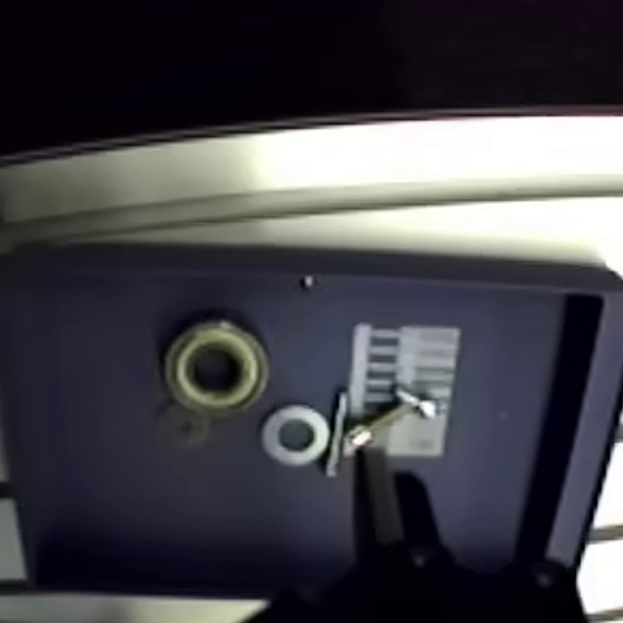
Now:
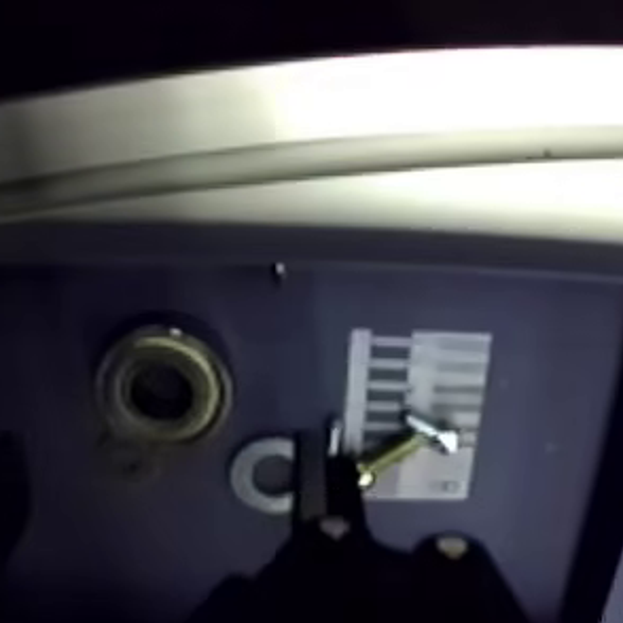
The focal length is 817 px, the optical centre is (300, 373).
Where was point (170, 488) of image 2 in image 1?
[214, 446]
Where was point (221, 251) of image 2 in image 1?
[267, 268]
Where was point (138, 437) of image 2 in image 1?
[196, 405]
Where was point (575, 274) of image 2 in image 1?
[519, 286]
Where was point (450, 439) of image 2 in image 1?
[429, 407]
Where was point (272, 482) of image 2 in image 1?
[295, 441]
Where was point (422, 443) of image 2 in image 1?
[407, 411]
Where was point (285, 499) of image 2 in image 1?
[303, 453]
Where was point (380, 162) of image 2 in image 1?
[378, 201]
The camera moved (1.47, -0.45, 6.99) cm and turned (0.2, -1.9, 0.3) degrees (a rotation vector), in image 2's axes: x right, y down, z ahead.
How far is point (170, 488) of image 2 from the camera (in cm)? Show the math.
Same point in image 1: (214, 446)
Lens distortion: small
Corrected for the turn = (214, 446) rotated by (-0.2, 1.9, -0.3) degrees = (242, 449)
Parallax in x = 242 - 170 = 72 px
Pixels from centre = 242 - 300 = -58 px
Depth = (focal length * move right - pixels from centre * move ahead) / parallax = (817 * 1.47 - (-58) * 6.99) / 72 = (1200.99 - (-405.42)) / 72 = 1606.41 / 72 = 22.3 cm
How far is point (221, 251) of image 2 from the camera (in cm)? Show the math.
Same point in image 1: (267, 268)
Lens distortion: small
Corrected for the turn = (267, 268) rotated by (-0.2, 1.9, -0.3) degrees = (294, 271)
Parallax in x = 294 - 221 = 73 px
Pixels from centre = 294 - 300 = -6 px
Depth = (focal length * move right - pixels from centre * move ahead) / parallax = (817 * 1.47 - (-6) * 6.99) / 73 = (1200.99 - (-41.94)) / 73 = 1242.93 / 73 = 17.0 cm
